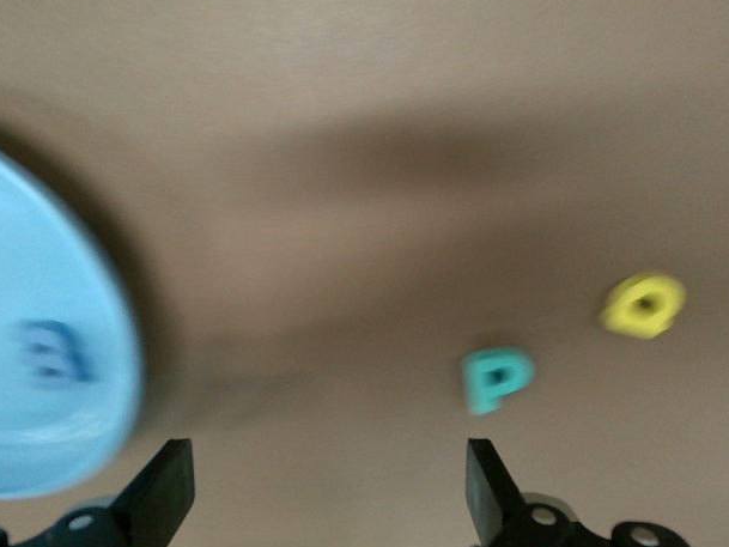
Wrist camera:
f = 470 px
Distance (the surface at (120, 382), the surface at (237, 371)) - 52 millimeters
shallower of the surface at (362, 186) and the surface at (417, 370) - the surface at (362, 186)
depth reading for the surface at (237, 371) - 229 millimeters
measured depth of the surface at (140, 247) - 206 millimeters
